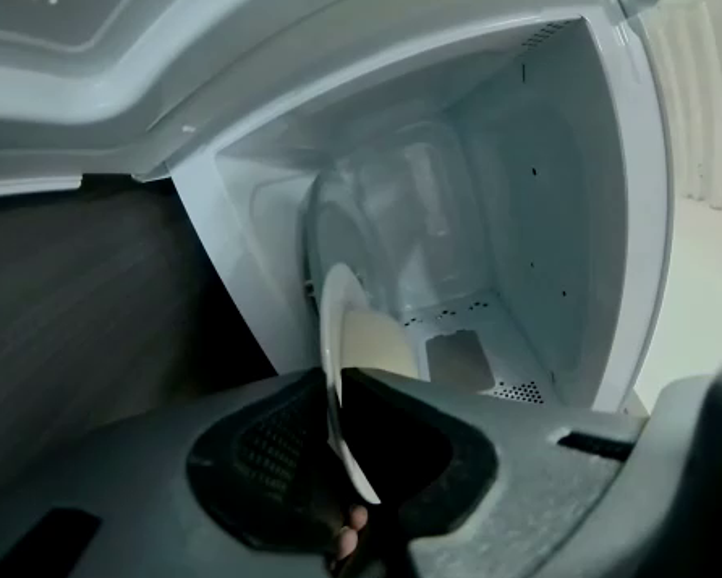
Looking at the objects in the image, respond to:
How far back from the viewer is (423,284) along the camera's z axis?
416 mm

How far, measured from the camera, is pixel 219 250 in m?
0.115

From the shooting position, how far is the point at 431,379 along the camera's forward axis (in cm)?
29.4

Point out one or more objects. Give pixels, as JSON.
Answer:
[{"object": "white plate", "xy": [331, 326]}]

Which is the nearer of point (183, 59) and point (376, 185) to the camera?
point (183, 59)

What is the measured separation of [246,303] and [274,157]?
0.095m

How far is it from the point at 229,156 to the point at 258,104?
0.038 meters

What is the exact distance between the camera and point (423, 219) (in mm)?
364

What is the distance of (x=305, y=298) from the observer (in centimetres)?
15.7

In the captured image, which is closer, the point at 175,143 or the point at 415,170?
the point at 175,143

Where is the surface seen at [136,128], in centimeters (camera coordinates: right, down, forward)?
(-7.5, -5.2, 5.1)

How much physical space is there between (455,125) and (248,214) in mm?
297

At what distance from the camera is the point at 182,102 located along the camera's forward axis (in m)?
0.051

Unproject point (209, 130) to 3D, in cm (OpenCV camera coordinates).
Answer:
(-6.1, -6.4, 7.5)

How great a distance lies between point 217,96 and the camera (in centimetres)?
5.7

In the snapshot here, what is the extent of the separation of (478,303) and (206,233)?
38.0cm

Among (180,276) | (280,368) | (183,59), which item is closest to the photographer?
(183,59)

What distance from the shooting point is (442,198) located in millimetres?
341
